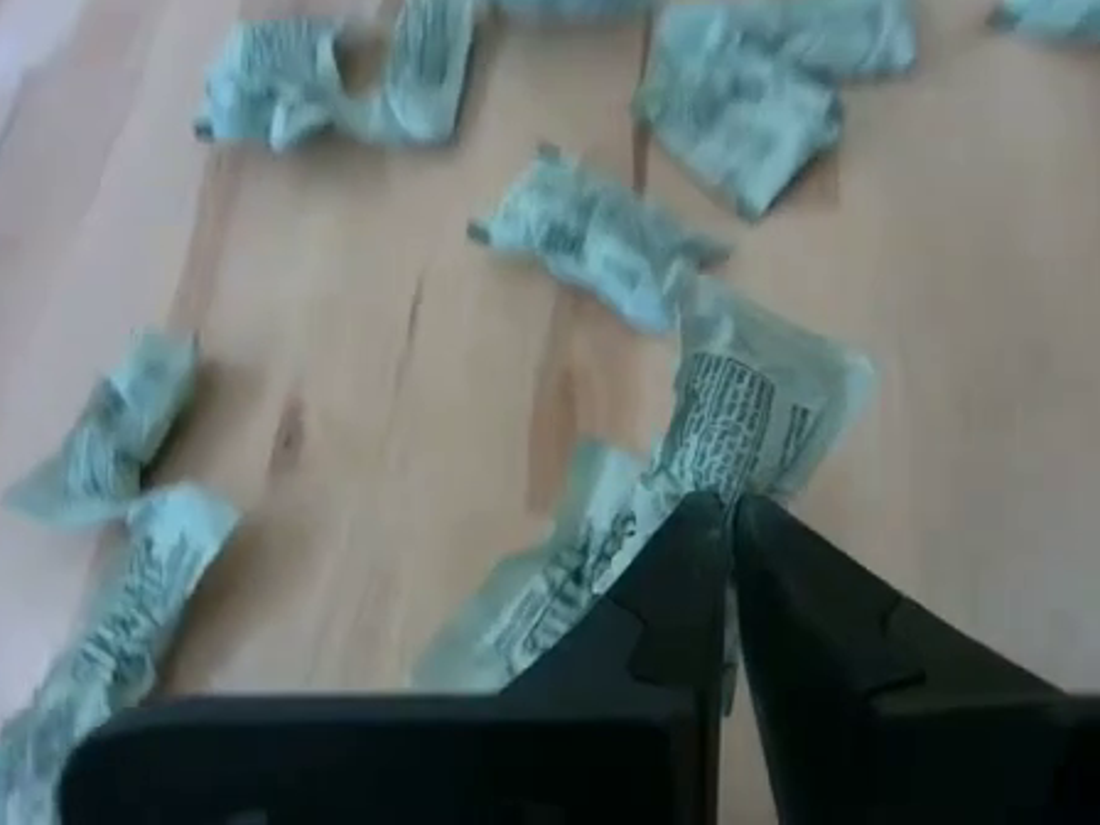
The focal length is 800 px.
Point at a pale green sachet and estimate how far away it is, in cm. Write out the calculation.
Pixel: (74, 492)
Opposite edges: (48, 523), (195, 346)
Size in pixels = sqrt((195 - 48)**2 + (523 - 346)**2) = 230 px
True size ~ 5.0 cm
Distance from the camera = focal length * true size / size in pixels = 800 * 5.0 / 230 = 17.4 cm
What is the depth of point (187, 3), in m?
0.270
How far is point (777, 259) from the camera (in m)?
0.167
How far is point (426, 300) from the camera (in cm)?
18.7
